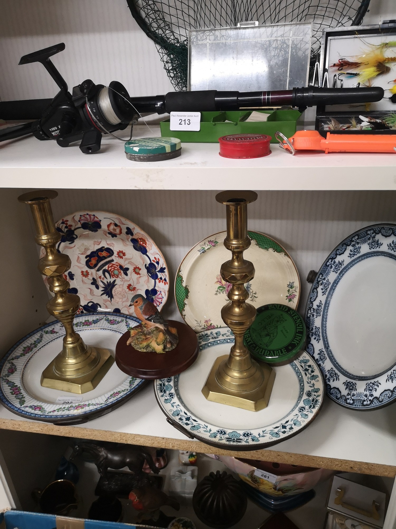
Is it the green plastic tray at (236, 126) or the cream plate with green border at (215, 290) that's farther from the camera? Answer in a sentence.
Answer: The cream plate with green border is further.
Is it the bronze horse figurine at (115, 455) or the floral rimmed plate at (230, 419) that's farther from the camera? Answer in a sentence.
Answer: The bronze horse figurine is further.
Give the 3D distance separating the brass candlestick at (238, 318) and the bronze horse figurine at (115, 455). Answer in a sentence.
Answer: It's about 386 millimeters.
